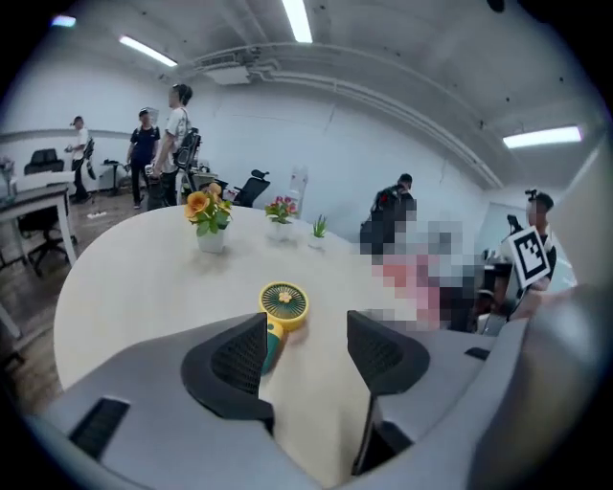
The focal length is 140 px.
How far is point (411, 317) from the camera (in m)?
0.325
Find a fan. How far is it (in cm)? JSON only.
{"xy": [283, 301], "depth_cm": 21.1}
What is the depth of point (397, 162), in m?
2.358
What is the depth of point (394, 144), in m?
2.266
